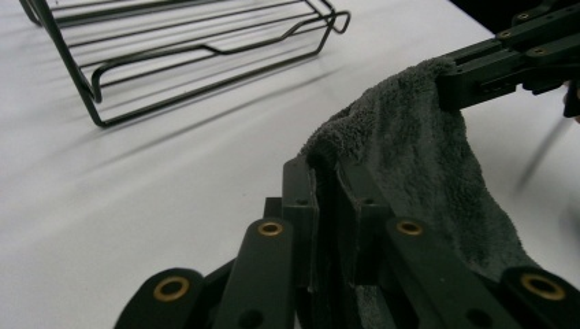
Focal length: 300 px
Distance of the spot at (319, 62) from the lens? Use cm. No need to be exact.
Answer:
28
Distance of the spot at (142, 21) from the lens? Use cm. No need to be exact.
Answer:
25
Distance of the spot at (423, 106) from the lens? Use cm. No need to be exact.
Answer:
17
Distance of the spot at (193, 215) from the lens? Use cm. No need to be exact.
Answer:
17
Distance of the spot at (348, 262) from the lens? Use cm. No need to be exact.
Answer:
8
Distance of the spot at (90, 259) from the lens? Use cm. No need to be exact.
Answer:
15
